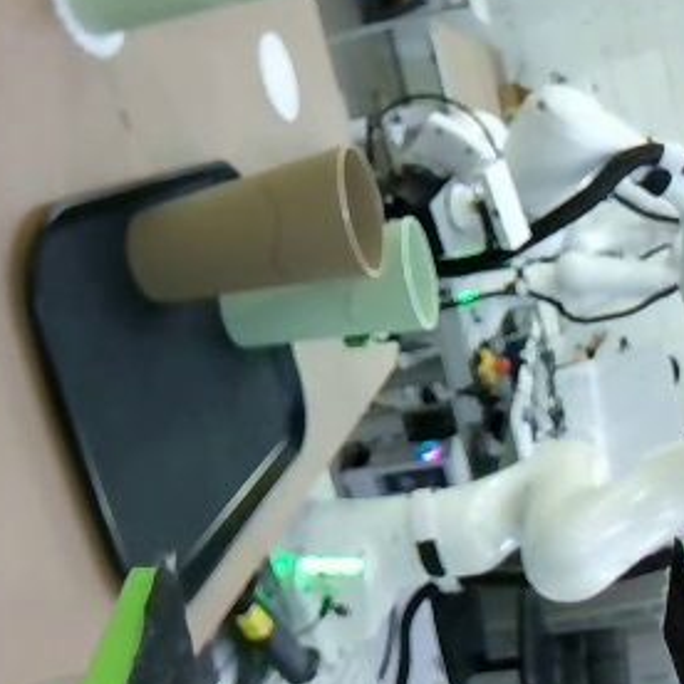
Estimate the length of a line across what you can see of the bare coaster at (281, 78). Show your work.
Actual size ≈ 9.9 cm
Edge pixels: (270, 33), (287, 121)
Size in the image = √((287 − 270)² + (121 − 33)²) = 90 px
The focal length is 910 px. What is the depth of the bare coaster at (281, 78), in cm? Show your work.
Depth = focal length × actual size / size in the image = 910 × 9.9 / 90 = 100.1 cm
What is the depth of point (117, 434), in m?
0.538
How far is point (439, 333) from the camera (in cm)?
244.6
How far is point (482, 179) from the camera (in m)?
0.784
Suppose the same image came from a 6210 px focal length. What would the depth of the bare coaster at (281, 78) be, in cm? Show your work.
Depth = focal length × actual size / size in the image = 6210 × 9.9 / 90 = 683.1 cm
